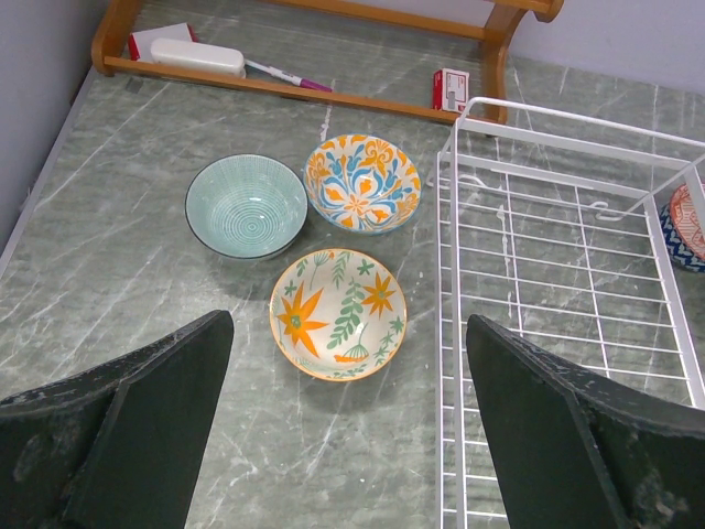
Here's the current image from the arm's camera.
1. Going by the photo, to move the teal bowl at pixel (246, 201) to where the floral bowl at pixel (360, 181) is, would you go right or left?
A. left B. right
B. right
2. In the picture, does the path from the floral bowl at pixel (360, 181) to the cream flowered bowl at pixel (336, 305) go down or up?
A. down B. up
A. down
3. To reach the teal bowl at pixel (246, 201) in this image, which way should the cream flowered bowl at pixel (336, 305) go vertically?
A. up B. down
A. up
4. Estimate the width of the cream flowered bowl at pixel (336, 305): is it above 30 centimeters?
A. Yes B. No
B. No
5. I need to know whether the floral bowl at pixel (360, 181) is narrow enough for fingers that open to 20 centimeters. Is it?
A. Yes B. No
A. Yes
6. For grasp planning: is the width of the teal bowl at pixel (246, 201) more than 30 centimeters?
A. No B. Yes
A. No
